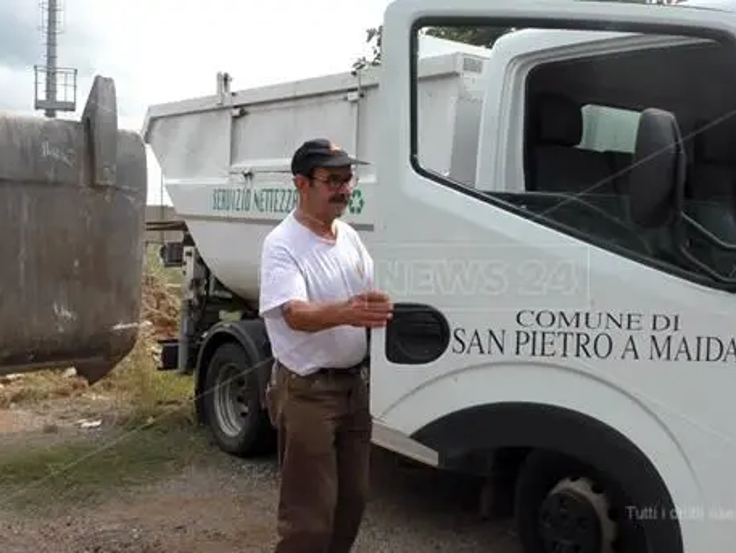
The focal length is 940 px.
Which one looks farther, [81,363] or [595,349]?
[595,349]

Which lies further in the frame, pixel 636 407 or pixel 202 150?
pixel 202 150

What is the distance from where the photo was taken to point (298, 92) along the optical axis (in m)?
5.32

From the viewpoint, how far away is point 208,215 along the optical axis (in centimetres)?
598

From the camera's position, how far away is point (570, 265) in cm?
295

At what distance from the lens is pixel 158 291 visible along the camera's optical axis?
11757 mm

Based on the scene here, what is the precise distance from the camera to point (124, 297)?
2.20 m

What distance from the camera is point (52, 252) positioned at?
206 centimetres

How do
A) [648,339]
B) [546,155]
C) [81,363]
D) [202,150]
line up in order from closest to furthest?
1. [81,363]
2. [648,339]
3. [546,155]
4. [202,150]

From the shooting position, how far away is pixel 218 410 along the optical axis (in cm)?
603

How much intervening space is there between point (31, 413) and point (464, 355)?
5162 millimetres

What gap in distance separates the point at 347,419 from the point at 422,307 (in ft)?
1.59

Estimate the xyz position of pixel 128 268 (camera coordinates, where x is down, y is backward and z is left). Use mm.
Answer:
(-19, -2196, 551)

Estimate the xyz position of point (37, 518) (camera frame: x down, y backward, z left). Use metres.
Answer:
(1.22, -4.84, 1.66)

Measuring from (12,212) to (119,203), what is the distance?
0.24 m

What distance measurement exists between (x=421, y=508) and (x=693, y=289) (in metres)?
2.56

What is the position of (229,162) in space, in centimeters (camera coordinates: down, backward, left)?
(-70, -584, 85)

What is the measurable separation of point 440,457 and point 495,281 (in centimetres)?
70

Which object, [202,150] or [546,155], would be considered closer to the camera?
[546,155]

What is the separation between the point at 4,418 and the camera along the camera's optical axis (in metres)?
7.17

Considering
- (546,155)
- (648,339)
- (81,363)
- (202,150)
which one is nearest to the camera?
(81,363)

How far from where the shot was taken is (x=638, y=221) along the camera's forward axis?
2.79 meters

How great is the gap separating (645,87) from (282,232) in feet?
4.49
